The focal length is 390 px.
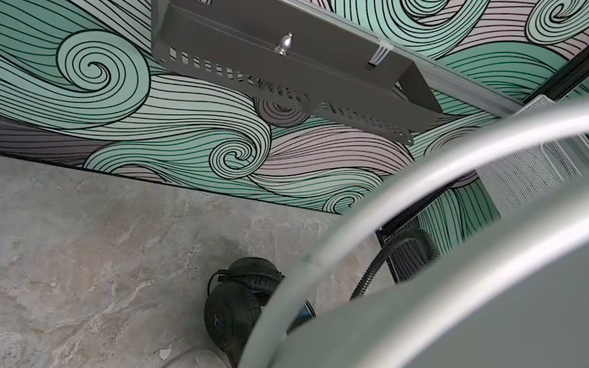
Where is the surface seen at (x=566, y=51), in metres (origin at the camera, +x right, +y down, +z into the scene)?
(0.467, -0.216, 0.776)

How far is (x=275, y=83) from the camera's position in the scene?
0.465m

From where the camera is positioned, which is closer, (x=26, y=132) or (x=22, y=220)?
(x=22, y=220)

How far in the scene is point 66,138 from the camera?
636mm

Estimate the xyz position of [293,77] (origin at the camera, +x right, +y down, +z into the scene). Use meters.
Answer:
(-0.005, -0.115, 0.467)

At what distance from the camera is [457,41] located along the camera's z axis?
0.701 meters

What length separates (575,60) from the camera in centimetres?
79.0

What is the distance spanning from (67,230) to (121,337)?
186mm

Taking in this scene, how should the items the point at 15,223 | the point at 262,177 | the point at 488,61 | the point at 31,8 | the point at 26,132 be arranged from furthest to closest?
the point at 262,177 → the point at 488,61 → the point at 26,132 → the point at 15,223 → the point at 31,8

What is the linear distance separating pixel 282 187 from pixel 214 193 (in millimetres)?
164

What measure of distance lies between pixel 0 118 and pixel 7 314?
29.9 cm

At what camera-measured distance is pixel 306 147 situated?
812mm

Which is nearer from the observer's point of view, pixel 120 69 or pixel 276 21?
pixel 276 21

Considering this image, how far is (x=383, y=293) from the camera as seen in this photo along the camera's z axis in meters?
0.070

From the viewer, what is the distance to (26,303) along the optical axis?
48.9 centimetres

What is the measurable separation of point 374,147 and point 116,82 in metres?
0.528

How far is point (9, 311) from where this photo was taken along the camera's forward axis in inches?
18.54

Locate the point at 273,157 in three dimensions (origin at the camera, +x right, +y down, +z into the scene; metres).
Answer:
(-0.050, -0.049, 0.810)

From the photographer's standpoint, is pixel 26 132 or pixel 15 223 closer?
pixel 15 223

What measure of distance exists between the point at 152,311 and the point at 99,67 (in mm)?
365

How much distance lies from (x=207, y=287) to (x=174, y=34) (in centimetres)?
41.5

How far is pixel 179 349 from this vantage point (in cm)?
57.2

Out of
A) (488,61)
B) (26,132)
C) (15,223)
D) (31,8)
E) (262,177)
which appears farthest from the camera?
(262,177)
